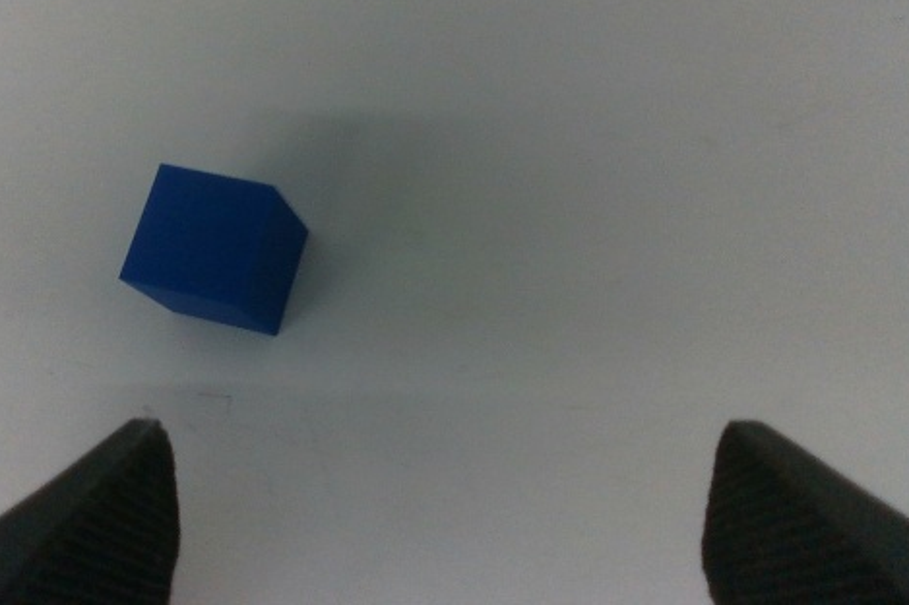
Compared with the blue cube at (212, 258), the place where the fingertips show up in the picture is lower.
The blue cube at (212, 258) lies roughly 8.9 inches from the fingertips.
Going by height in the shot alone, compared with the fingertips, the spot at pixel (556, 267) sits higher.
